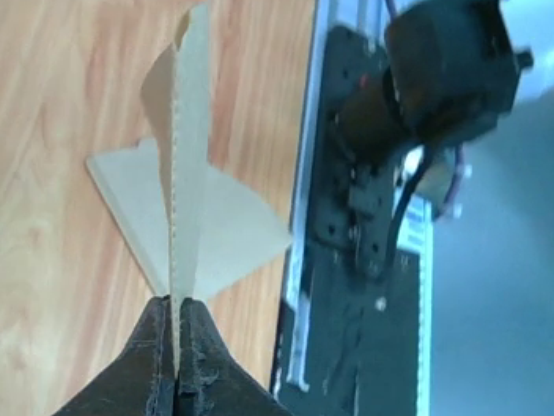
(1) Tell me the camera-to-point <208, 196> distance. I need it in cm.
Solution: Roughly 45.7 centimeters
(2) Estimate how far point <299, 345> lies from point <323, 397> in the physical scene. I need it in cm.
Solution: Roughly 3.7 centimeters
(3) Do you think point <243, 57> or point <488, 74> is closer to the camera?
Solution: Point <488, 74>
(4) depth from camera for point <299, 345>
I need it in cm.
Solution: Roughly 45.7 centimeters
